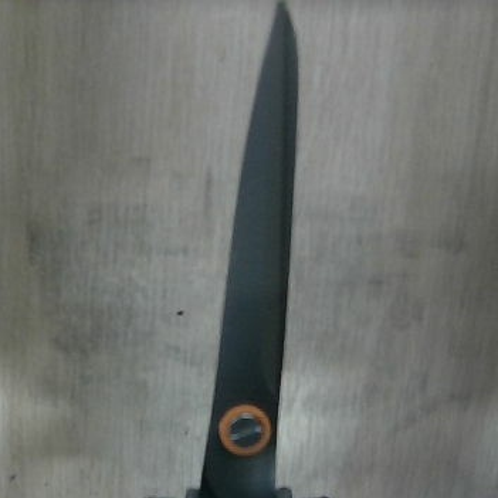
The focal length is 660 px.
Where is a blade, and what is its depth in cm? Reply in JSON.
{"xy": [239, 483], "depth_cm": 13.7}
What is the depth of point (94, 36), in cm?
17.7
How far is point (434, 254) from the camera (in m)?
0.181
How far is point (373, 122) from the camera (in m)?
0.176
